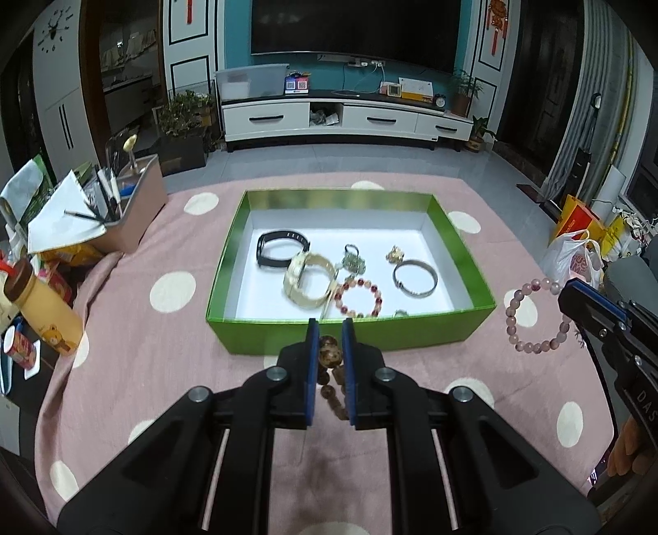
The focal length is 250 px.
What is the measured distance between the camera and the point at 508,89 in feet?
5.549

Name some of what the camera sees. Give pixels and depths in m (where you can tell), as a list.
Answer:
- pink bin (132, 206): 0.316 m
- silver bangle (415, 278)
- cream watch (309, 276)
- black watch (280, 247): 0.354 m
- brown bead bracelet (329, 354)
- green box (354, 333)

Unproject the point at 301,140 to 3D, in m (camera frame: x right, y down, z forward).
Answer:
(-0.205, -0.893, 1.716)

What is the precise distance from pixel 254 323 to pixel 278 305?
0.094 m

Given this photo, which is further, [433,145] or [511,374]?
[433,145]

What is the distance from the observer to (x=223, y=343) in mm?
220

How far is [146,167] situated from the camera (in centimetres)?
34.2

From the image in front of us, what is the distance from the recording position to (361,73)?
1604 millimetres

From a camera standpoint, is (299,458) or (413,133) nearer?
(299,458)

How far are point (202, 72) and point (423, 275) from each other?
205.9 cm

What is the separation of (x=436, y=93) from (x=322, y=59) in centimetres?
104.6

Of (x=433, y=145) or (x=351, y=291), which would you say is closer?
(x=351, y=291)

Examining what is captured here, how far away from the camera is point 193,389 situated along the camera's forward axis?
0.067 m

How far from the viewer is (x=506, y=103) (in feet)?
5.924

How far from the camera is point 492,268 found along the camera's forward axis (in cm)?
35.1

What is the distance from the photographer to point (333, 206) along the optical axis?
1.170ft

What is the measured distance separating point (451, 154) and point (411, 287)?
2.141 metres

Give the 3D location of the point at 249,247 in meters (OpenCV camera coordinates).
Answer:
(-0.113, -0.020, 0.349)
